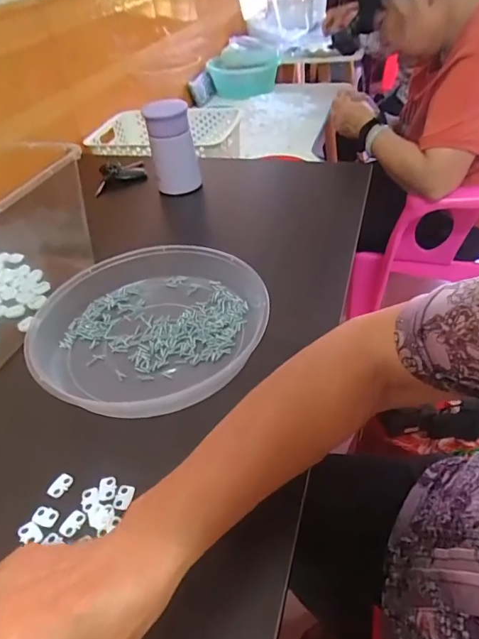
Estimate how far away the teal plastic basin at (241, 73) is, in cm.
157.9
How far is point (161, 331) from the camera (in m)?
0.44
